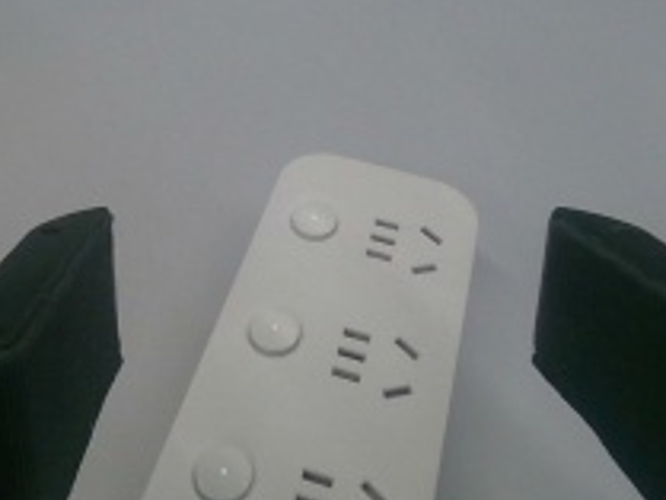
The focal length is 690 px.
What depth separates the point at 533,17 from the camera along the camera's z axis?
35.6cm

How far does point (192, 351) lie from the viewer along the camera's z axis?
221 mm

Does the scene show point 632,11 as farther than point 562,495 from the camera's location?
Yes

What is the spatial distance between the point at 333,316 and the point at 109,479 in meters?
0.08

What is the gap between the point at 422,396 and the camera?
187 mm

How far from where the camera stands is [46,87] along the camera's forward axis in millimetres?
285

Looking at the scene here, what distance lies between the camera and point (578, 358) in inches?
3.85

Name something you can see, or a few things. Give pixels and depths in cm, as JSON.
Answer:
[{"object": "power strip", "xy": [326, 386], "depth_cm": 18.5}]

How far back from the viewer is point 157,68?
0.988ft

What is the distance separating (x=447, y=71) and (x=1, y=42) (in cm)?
20.6

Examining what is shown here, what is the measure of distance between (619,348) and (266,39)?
26.5cm

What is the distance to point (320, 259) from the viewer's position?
0.686 ft

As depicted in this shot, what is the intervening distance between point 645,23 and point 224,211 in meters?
0.25

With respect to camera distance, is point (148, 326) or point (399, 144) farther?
point (399, 144)

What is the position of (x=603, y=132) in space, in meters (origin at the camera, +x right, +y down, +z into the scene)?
(0.115, -0.051, 0.310)

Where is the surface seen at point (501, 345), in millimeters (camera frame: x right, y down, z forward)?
(55, 31, 239)

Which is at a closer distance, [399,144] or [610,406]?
[610,406]

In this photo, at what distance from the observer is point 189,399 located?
0.584ft
